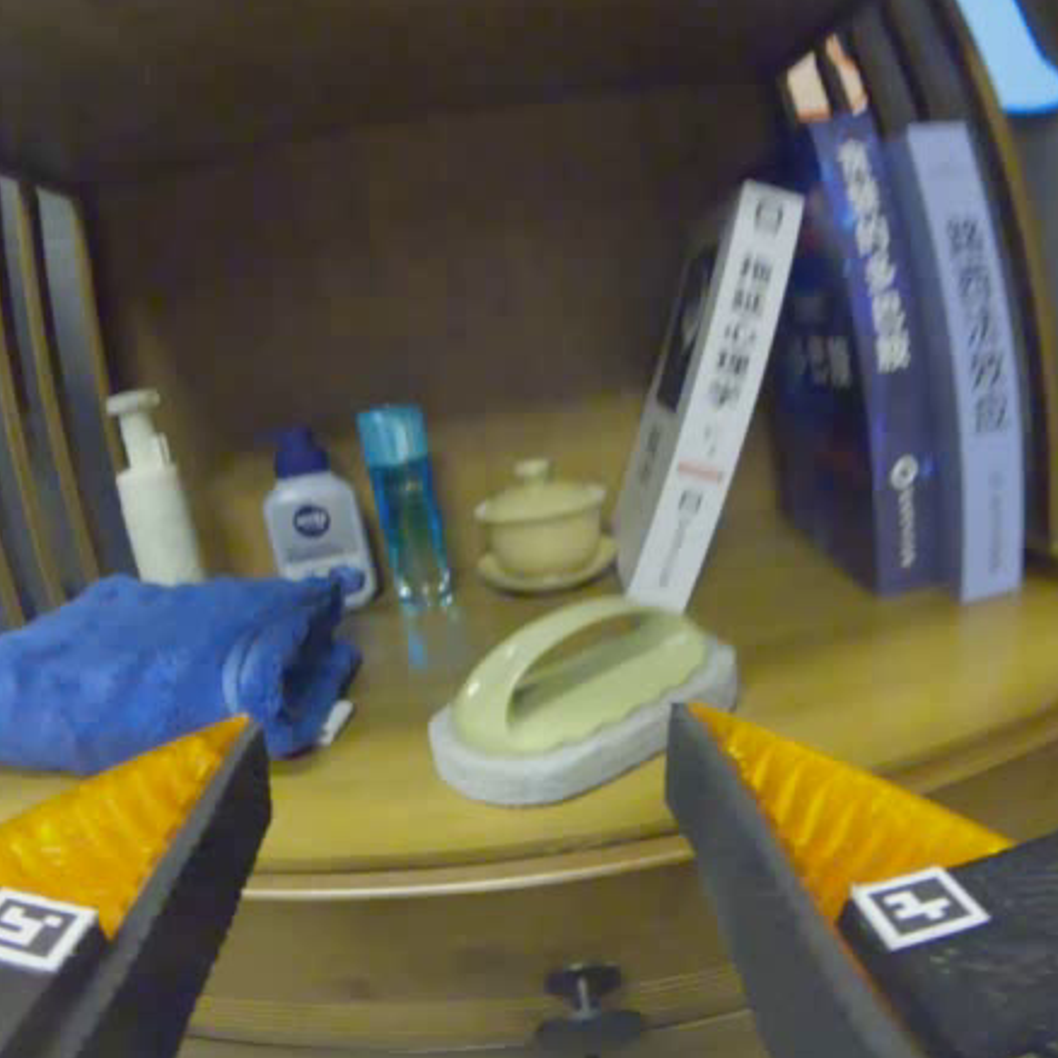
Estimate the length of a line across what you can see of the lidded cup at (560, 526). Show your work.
Real size ≈ 7.2 cm
Endpoints: (482, 530), (605, 524)
Size in pixels = √((605 - 482)² + (530 - 524)²) = 123 px
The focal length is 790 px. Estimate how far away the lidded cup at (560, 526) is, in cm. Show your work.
Distance from the camera = focal length · real size / size in pixels = 790 · 7.2 / 123 = 46.2 cm
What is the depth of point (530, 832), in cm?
22.5
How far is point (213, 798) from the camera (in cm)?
10.9
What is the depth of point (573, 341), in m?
0.544
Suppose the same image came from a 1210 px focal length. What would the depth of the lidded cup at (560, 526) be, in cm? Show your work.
Distance from the camera = focal length · real size / size in pixels = 1210 · 7.2 / 123 = 70.8 cm
